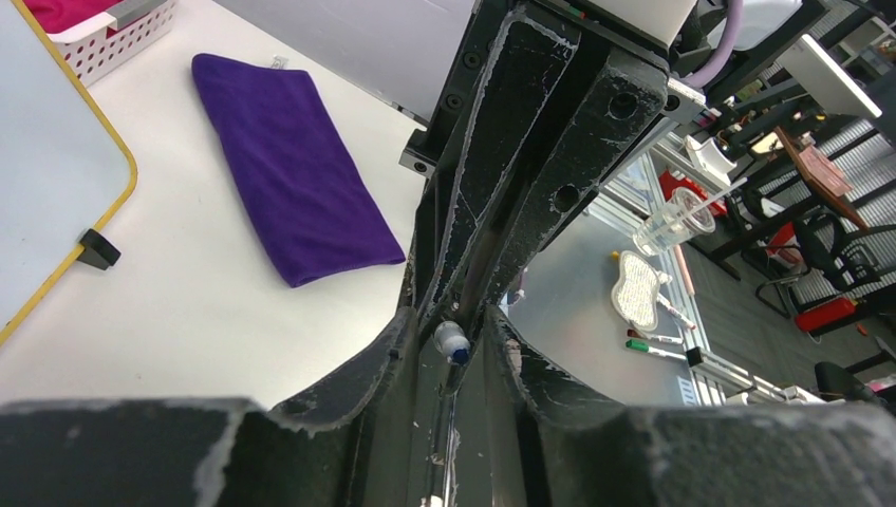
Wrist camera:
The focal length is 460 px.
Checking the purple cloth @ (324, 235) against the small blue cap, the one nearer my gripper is the small blue cap.
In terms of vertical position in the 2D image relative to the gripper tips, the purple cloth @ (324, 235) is further up.
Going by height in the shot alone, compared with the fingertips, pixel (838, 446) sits lower.
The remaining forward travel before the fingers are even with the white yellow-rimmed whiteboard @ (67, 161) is 7 inches.
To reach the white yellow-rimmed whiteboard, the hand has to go left.
